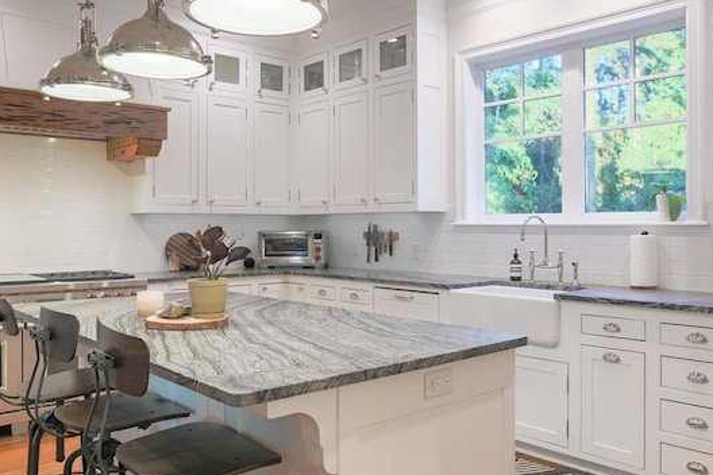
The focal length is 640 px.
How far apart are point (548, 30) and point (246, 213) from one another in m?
2.80

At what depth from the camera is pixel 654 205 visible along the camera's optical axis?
11.8 ft

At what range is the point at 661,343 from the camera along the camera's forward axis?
2906mm

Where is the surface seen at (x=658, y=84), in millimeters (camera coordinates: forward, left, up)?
(3656, -1764, 895)

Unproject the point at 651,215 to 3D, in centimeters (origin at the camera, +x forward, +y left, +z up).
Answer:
(364, -171, 13)

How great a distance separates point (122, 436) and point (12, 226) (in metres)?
2.37

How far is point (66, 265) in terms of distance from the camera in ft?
15.6

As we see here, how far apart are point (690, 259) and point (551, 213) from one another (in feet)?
3.24

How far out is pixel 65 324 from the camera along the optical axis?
203 cm

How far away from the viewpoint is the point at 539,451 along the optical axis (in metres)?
3.50

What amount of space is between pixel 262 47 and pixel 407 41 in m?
1.46

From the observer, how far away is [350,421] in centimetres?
165

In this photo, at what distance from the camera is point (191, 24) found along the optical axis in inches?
196

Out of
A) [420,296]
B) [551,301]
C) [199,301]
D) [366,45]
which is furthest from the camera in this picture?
[366,45]

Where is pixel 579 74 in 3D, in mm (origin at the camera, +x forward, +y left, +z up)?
(4020, -1429, 1040)

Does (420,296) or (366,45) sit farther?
(366,45)

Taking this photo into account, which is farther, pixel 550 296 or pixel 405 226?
pixel 405 226

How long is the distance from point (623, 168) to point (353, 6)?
2.38 meters

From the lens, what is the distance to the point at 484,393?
201 cm

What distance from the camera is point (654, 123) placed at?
12.0 feet

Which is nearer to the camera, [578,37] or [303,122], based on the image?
[578,37]

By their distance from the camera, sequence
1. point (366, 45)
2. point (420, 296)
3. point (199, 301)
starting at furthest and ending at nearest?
point (366, 45), point (420, 296), point (199, 301)

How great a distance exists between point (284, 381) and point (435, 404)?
21.4 inches
